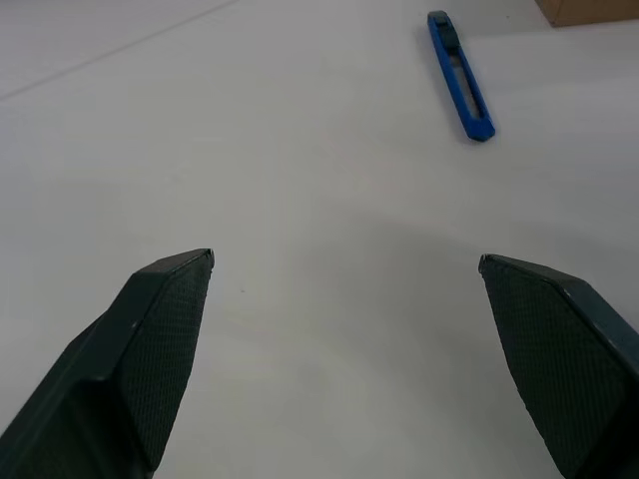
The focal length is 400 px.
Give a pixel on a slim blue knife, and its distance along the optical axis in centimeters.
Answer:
(460, 75), 24.7 centimeters

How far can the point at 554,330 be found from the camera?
7.1cm

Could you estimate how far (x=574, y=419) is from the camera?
66 mm

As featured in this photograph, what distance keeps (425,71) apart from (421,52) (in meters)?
0.024

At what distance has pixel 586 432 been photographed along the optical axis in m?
0.063

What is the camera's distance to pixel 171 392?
7.4cm

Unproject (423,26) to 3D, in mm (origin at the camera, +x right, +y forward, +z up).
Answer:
(79, 295, 162)

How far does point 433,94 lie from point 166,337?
0.751 ft

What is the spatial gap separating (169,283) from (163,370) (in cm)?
1.6

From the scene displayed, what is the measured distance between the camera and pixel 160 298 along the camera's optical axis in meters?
0.069

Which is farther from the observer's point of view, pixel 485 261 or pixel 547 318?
pixel 485 261

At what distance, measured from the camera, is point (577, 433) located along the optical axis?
0.065 m

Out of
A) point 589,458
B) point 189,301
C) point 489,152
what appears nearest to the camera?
point 589,458

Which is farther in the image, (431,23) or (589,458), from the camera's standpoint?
(431,23)

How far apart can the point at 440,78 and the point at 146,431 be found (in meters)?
0.258

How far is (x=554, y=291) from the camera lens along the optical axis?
71mm

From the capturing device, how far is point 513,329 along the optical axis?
86 millimetres

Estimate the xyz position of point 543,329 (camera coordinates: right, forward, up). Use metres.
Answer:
(0.043, 0.074, -0.017)
